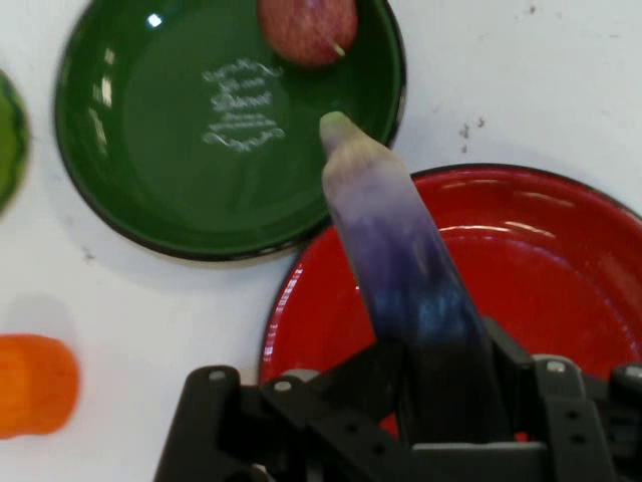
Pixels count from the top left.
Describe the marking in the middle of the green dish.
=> It has pale, decorative lettering with curly flourishes above and below it.
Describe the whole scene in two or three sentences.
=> A black gripper holds a long purple item with a pale green tip above a red dish on a white surface. Next to it is a green dish with a round reddish item in it. An orange object and part of a green one are at the left edge.
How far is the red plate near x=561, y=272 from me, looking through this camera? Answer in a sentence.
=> The picture puts the red plate near x=561, y=272 at a depth of 35.2 centimetres.
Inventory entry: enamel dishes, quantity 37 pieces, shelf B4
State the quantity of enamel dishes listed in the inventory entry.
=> The entry lists 37 pieces.
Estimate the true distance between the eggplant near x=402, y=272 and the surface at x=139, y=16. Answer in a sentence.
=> The real-world distance between the eggplant near x=402, y=272 and the surface at x=139, y=16 is approximately 33.6 centimetres.
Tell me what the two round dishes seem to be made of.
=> They seem to be made of metal with a glossy enamel coating.
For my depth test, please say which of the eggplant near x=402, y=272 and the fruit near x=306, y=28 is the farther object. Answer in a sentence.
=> Of the two, the eggplant near x=402, y=272 and the fruit near x=306, y=28, the farther is the fruit.
